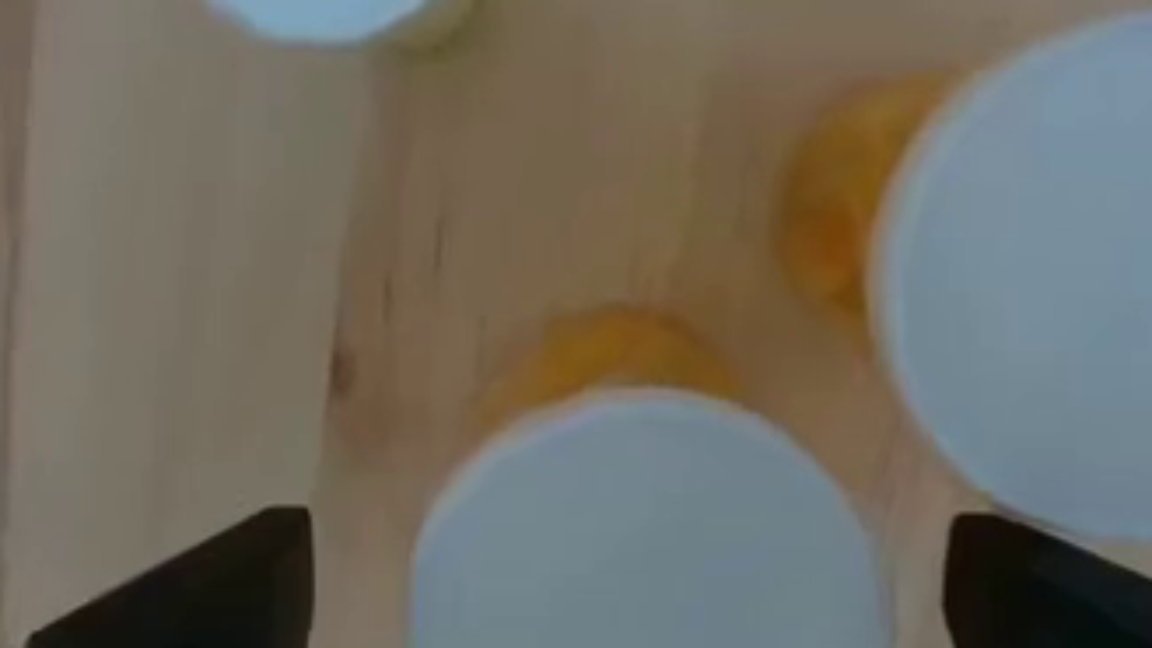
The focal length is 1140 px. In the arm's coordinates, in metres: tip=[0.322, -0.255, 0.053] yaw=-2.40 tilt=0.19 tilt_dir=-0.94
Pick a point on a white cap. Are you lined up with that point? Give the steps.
White cap: pixel (649, 597)
Spot straight below the gripper: (648, 571)
Gap right in the picture ≈ -0.001 m
Gap up in the picture ≈ 0.001 m
Picture right, in the arm's axes = (cos(yaw), sin(yaw)) = (cos(-2.40), sin(-2.40)) = (-0.737, -0.675)
Picture up, in the arm's axes = (-sin(yaw), cos(yaw)) = (0.675, -0.737)
Move = gap right × picture right + gap up × picture up = -0.001 × (-0.737, -0.675) + 0.001 × (0.675, -0.737) = (0.001, 0.000) m
New position = tip + move = (0.322, -0.255) + (0.001, 0.000) = (0.323, -0.255) m
Length of the move = √(0.001² + 0.000²) = 0.001 m
Lined up (within 0.02 m)? 0.001 < 0.02, so yes
